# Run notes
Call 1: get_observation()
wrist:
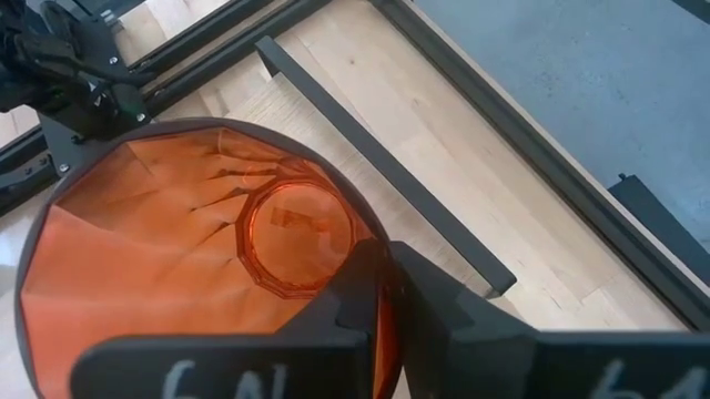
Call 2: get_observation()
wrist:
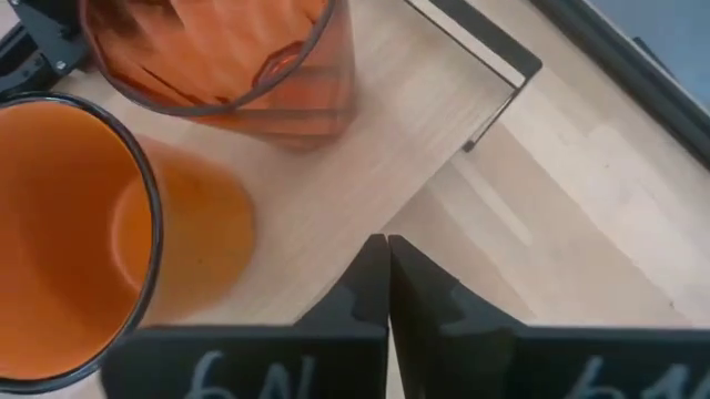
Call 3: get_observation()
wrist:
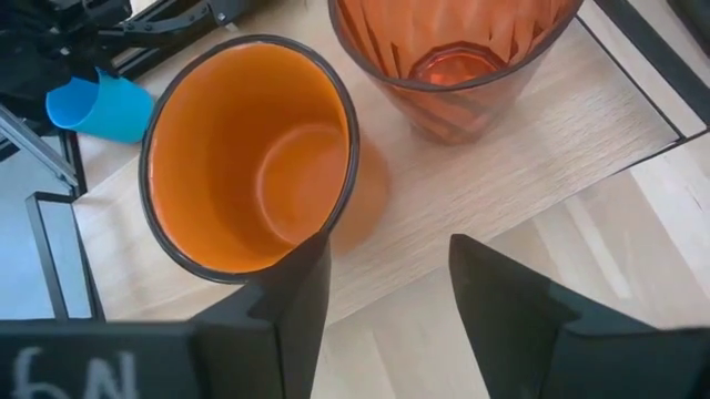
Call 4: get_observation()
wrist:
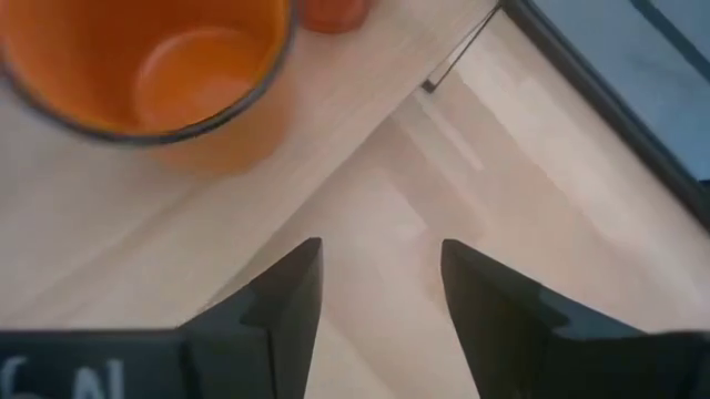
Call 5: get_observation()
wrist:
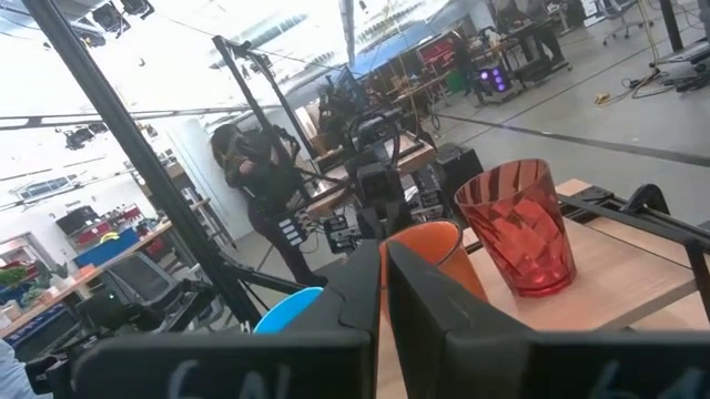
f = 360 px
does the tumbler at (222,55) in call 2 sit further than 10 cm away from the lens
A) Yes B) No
A)
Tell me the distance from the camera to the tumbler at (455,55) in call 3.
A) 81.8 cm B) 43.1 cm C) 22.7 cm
C)
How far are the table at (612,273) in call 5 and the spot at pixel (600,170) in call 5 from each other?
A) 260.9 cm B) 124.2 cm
A)
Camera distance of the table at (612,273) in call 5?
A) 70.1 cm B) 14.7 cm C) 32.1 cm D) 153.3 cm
C)
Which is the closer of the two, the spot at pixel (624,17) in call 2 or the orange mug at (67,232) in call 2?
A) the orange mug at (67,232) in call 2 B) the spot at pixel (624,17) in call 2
A)
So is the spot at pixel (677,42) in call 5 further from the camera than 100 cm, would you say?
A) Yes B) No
A)
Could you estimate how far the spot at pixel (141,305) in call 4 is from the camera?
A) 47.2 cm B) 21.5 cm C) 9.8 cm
B)
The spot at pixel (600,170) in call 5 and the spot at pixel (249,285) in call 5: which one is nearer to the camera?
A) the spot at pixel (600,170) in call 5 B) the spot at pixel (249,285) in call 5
B)
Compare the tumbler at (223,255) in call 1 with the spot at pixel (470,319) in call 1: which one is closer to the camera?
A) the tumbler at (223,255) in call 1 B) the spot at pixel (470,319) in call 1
B)
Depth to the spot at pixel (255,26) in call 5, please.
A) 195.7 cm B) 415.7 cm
B)
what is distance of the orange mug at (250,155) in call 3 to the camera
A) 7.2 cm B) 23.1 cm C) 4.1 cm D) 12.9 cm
B)
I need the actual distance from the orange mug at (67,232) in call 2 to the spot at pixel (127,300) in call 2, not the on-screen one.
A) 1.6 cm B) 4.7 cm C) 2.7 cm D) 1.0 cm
B)
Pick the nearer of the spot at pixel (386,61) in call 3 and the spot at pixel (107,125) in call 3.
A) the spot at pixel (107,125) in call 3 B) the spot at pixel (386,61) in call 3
B)
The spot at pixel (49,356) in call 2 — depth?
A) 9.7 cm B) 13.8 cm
B)
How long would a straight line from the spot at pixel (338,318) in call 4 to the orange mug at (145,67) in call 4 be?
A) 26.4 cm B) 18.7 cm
A)
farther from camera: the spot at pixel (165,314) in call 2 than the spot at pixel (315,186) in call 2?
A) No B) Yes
A)
